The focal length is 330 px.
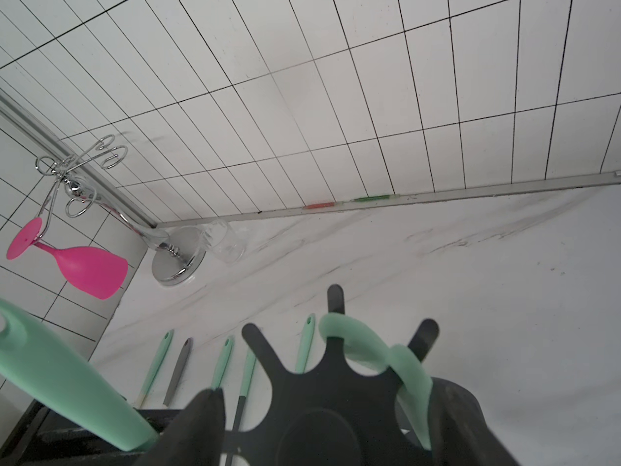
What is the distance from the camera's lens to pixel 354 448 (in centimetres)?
10.1

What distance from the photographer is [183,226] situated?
945mm

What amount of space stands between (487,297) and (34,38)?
2.785ft

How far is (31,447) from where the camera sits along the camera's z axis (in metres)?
0.18

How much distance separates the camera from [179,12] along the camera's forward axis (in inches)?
18.81

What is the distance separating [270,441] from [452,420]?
0.194 ft

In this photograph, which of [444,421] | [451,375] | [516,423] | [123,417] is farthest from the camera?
[451,375]

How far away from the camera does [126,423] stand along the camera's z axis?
172 mm

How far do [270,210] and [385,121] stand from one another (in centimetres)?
38.2

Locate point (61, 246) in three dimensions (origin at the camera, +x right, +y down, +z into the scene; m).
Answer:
(-0.593, 0.028, 0.818)

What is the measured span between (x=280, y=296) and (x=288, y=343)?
9.2 centimetres

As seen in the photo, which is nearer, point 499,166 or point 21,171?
point 499,166

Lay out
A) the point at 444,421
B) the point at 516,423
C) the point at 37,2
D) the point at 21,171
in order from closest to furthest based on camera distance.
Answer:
the point at 444,421 < the point at 516,423 < the point at 37,2 < the point at 21,171

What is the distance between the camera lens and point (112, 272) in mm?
668

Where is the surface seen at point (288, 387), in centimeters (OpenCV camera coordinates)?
(-0.7, 5.1, 12.0)

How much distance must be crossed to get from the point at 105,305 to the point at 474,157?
3.091ft

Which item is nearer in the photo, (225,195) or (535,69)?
(535,69)

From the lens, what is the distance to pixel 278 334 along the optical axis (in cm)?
60.9

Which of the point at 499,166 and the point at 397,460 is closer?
the point at 397,460

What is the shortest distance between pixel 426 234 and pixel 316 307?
23.3cm

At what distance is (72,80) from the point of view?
2.083ft

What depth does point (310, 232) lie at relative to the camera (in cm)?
70.8

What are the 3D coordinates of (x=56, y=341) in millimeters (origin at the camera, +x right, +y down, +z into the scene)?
(-109, 43, 150)
